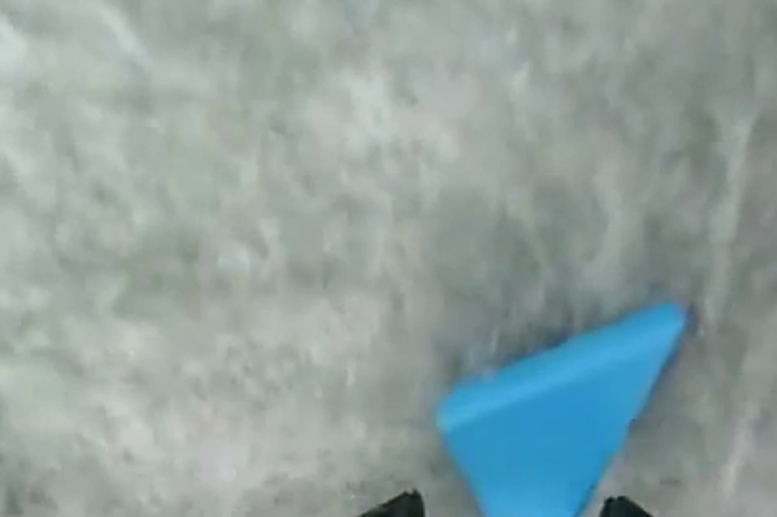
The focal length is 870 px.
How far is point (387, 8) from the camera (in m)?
0.104
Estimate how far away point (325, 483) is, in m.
0.130
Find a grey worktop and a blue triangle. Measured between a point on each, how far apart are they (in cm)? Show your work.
Grey worktop: at (150, 158), depth ~ 11.2 cm
Blue triangle: at (556, 431), depth ~ 11.8 cm
Offset across the image ~ 6.3 cm
Depth offset = 11.8 - 11.2 = 0.6 cm
Straight-line distance = sqrt(offset across the image**2 + depth offset**2) = sqrt(6.3**2 + 0.6**2) = 6.3 cm
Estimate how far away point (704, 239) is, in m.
0.114
